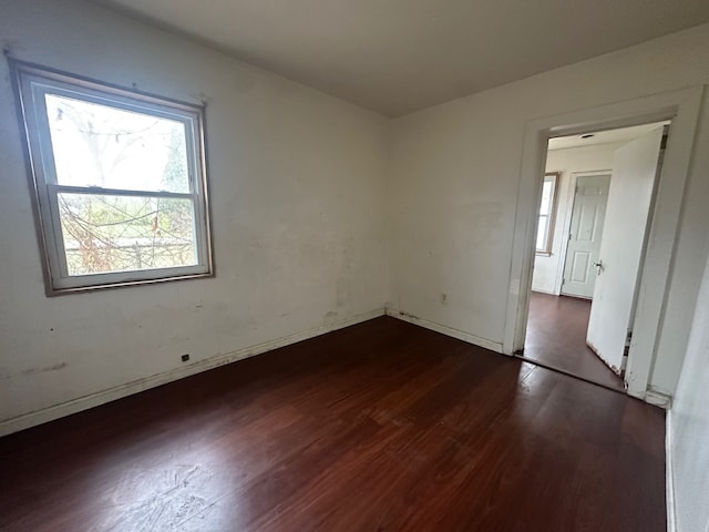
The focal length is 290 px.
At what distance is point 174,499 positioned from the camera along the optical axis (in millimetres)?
1392

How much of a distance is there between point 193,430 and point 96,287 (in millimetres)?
1139

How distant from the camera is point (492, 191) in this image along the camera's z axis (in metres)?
2.93

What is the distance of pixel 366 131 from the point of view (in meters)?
3.48

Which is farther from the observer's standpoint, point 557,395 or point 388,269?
point 388,269

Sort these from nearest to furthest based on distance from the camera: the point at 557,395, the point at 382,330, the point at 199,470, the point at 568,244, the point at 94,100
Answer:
the point at 199,470 → the point at 94,100 → the point at 557,395 → the point at 382,330 → the point at 568,244

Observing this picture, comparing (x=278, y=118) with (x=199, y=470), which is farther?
(x=278, y=118)

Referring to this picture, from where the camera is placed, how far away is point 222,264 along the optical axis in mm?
2508

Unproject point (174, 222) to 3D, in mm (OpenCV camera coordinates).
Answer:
(-1394, -339, 2275)

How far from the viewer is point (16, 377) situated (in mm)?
1752

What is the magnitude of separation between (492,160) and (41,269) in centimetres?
359

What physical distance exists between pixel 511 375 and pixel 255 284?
2.43 meters

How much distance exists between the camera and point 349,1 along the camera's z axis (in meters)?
1.71

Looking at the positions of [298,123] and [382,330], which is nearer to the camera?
[298,123]

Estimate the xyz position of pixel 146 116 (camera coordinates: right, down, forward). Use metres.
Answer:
(-1.47, -1.05, 2.08)

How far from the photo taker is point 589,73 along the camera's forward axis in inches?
89.2

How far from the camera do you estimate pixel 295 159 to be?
2857 millimetres

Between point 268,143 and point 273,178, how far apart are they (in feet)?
1.01

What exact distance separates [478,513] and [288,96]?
3.26m

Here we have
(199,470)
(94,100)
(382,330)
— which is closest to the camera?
(199,470)

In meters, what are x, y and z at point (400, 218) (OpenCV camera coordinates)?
(0.59, -0.61, 3.79)

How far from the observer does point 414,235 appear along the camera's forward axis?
366 centimetres

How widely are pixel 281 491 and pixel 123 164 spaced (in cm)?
224
